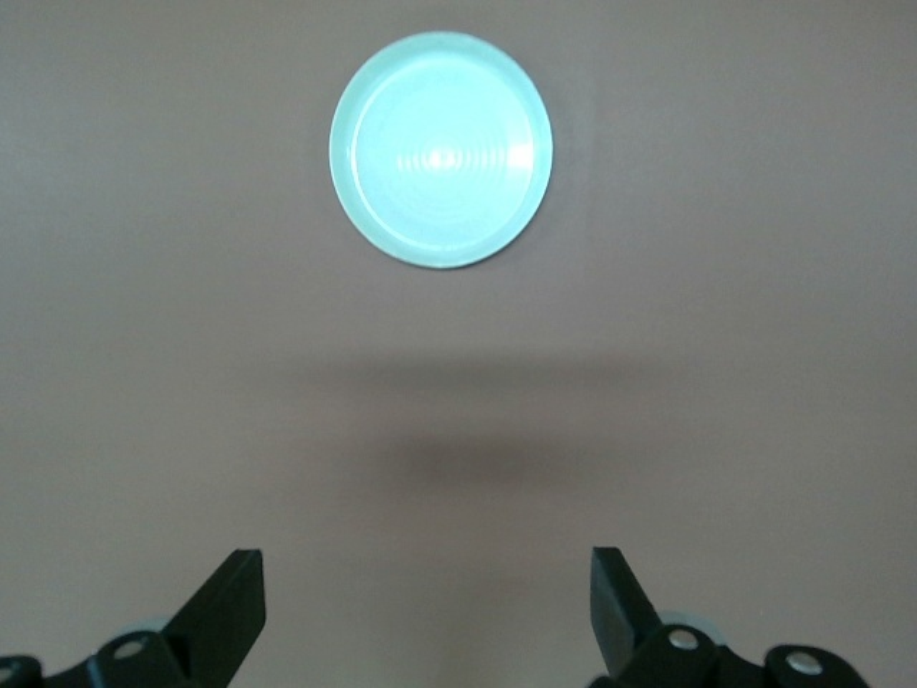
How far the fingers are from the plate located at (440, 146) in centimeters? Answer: 38.3 cm.
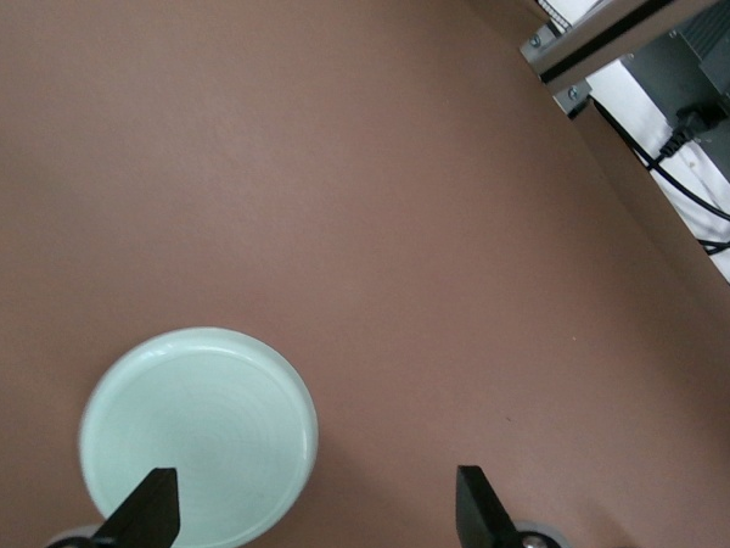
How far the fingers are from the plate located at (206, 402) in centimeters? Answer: 23.1 cm.
